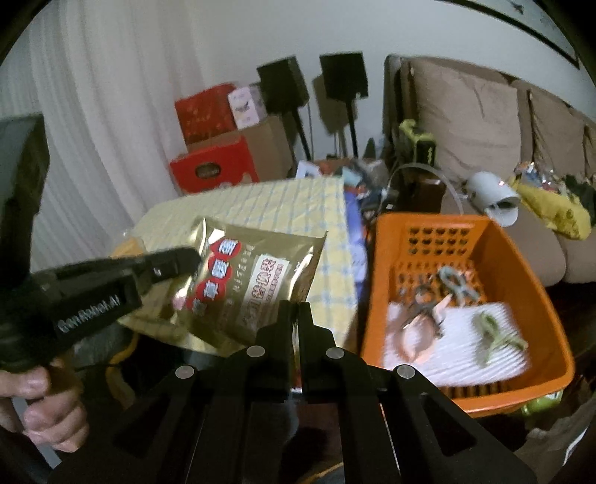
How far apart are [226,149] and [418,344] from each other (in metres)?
0.794

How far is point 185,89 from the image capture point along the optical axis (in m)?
0.787

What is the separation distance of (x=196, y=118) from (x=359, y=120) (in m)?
0.775

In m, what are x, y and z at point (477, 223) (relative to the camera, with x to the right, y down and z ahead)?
(0.333, -0.041, 0.311)

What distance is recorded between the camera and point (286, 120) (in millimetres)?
1013

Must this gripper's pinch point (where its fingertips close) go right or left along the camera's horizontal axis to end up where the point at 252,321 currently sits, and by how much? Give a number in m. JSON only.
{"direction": "left", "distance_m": 0.025}

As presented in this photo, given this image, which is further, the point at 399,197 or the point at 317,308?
the point at 399,197

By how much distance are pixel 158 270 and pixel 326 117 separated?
1165mm

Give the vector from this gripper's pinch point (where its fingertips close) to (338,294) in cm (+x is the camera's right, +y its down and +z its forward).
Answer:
(5.2, 1.9, 13.1)

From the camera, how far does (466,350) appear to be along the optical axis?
0.598 feet

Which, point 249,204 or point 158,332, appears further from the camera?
point 249,204

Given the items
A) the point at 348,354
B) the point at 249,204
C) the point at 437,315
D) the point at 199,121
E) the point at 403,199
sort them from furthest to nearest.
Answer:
the point at 199,121
the point at 403,199
the point at 249,204
the point at 437,315
the point at 348,354

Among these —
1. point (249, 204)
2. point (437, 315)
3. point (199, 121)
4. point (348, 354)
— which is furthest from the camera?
point (199, 121)

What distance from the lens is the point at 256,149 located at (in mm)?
811

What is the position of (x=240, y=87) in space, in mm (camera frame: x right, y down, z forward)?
(-205, -626, 724)

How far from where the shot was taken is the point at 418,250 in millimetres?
372

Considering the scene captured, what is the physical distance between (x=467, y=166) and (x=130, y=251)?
103.2 centimetres

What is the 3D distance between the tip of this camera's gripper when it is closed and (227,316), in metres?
0.043

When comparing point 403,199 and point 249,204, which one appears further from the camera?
point 403,199

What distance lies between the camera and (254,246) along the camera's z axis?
5.61 inches

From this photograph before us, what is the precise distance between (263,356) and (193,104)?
37.59 inches

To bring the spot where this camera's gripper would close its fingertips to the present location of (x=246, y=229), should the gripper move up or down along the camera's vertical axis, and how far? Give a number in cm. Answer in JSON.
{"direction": "up", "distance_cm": 4.8}

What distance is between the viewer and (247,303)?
132mm

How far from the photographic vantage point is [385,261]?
0.896 feet

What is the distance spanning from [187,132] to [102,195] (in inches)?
17.45

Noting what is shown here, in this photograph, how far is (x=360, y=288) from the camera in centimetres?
27.7

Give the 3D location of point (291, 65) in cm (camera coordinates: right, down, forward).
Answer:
(-0.3, -67.2, 65.3)
